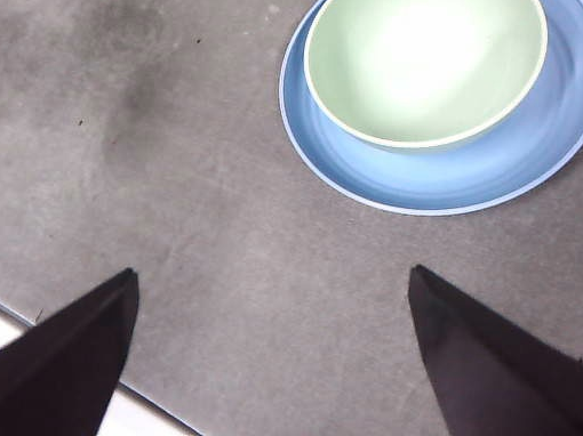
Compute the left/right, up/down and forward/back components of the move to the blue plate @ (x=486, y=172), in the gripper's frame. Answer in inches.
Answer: right: 5.1, then down: 1.9, then forward: 7.3
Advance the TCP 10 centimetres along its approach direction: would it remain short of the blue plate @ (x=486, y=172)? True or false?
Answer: true
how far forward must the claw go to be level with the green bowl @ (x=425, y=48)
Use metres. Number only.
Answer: 0.263
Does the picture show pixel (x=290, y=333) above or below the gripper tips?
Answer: below
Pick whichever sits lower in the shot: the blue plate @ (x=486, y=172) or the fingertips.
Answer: the fingertips
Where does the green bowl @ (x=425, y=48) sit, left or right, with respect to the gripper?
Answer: right
